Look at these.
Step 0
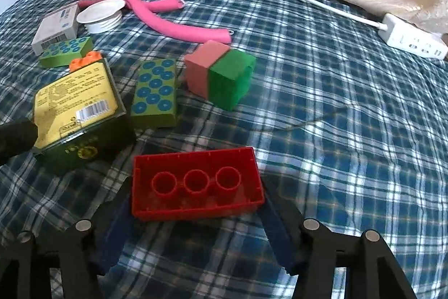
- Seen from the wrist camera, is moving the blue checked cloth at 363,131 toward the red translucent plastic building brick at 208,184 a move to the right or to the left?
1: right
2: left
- 2
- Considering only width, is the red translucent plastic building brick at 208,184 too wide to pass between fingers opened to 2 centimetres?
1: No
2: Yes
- 2
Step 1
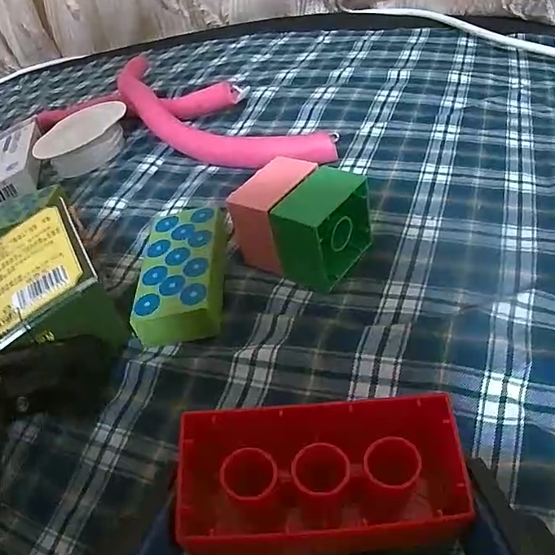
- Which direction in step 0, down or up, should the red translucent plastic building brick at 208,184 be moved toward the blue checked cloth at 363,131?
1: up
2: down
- 1
